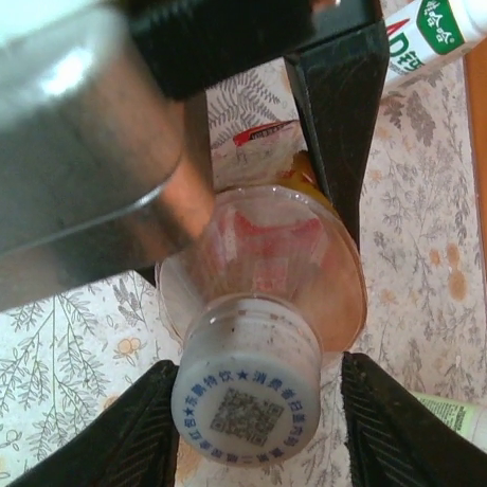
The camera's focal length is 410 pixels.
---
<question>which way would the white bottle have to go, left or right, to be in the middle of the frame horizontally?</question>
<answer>left</answer>
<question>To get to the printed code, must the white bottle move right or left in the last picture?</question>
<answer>left</answer>
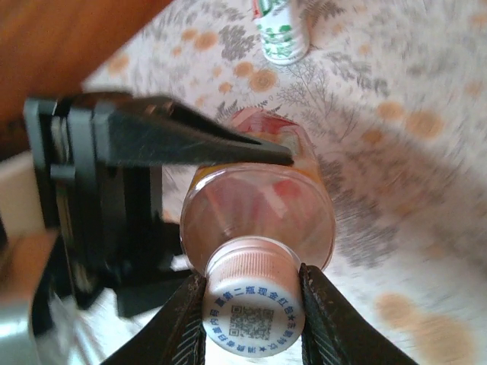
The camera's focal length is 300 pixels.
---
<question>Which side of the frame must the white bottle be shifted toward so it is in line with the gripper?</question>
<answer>left</answer>
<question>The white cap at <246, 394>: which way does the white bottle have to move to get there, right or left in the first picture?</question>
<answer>left</answer>
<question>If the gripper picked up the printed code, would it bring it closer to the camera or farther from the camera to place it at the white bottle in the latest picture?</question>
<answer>farther</answer>
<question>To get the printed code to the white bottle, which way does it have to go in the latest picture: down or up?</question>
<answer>up</answer>
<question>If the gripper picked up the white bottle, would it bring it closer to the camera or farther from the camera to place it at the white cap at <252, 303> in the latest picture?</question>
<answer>closer</answer>
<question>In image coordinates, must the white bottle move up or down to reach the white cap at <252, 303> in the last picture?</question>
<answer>down</answer>
